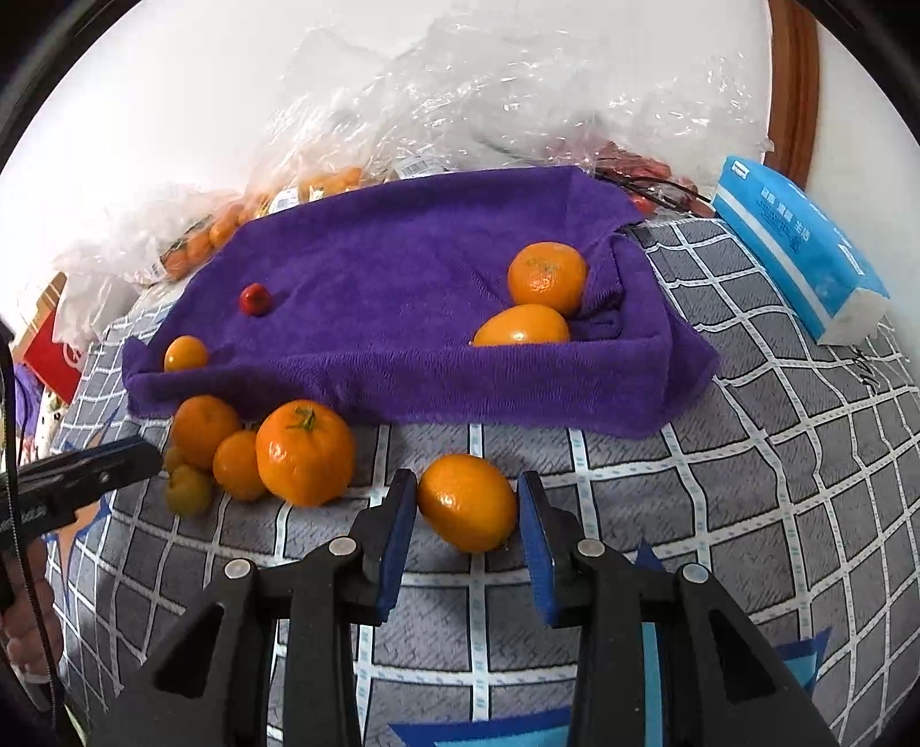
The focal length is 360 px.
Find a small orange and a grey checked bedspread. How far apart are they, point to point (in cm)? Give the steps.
Small orange: at (467, 500), depth ≈ 10.6 cm
Grey checked bedspread: at (747, 489), depth ≈ 10.6 cm
Difference in the image plane ≈ 11.3 cm
Depth difference = 10.6 - 10.6 = 0.0 cm
Straight-line distance = sqrt(difference in the image plane^2 + depth difference^2) = sqrt(11.3^2 + 0.0^2) = 11.3 cm
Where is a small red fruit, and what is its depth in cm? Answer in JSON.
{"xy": [256, 299], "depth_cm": 21.6}
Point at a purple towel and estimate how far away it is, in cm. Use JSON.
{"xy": [402, 258], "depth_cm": 23.8}
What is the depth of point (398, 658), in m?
0.10
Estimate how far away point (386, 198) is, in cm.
26.6
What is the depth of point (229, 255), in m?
0.26
